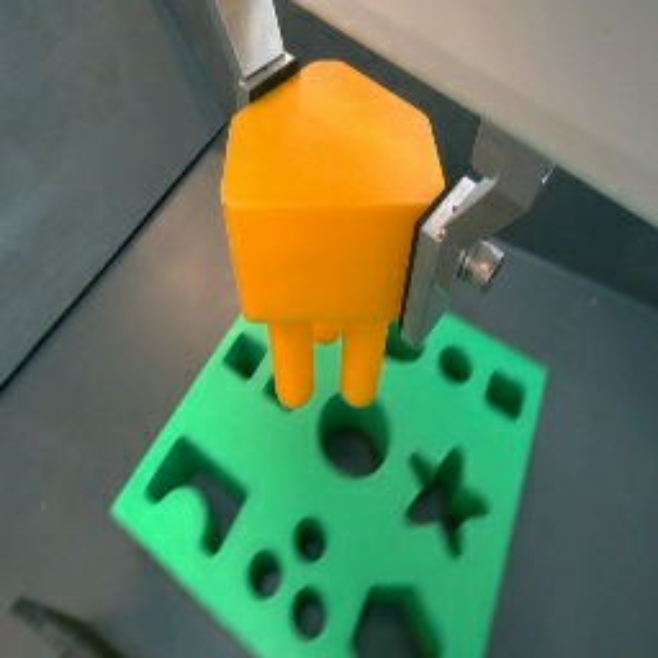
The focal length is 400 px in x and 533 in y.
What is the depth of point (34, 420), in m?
0.341
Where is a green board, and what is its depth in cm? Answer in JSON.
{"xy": [327, 528], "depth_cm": 25.5}
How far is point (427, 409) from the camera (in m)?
0.292
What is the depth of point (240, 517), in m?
0.258
